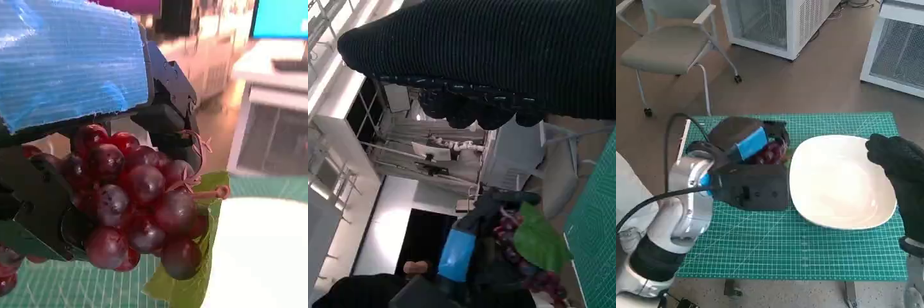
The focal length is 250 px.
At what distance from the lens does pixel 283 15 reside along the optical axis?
103.0cm

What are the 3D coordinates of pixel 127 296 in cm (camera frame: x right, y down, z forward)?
(-2.9, 15.4, 26.9)

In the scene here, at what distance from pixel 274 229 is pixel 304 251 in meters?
0.043

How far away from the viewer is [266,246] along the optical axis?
336 mm

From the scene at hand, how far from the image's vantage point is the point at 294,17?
102.3cm

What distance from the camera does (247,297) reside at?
0.906 feet

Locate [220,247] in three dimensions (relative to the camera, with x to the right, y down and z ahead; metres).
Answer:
(0.088, 0.122, 0.330)

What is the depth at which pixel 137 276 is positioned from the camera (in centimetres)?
29.0

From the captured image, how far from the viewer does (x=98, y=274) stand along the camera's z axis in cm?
28.7

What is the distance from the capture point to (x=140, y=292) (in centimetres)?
27.3

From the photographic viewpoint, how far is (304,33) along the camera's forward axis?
1.038m

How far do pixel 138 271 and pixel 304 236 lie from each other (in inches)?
8.77

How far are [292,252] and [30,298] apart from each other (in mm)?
319

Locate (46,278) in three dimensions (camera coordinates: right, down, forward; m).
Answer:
(-0.123, 0.142, 0.281)

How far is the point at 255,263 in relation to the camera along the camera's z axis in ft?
1.030

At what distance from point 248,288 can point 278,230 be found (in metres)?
0.098
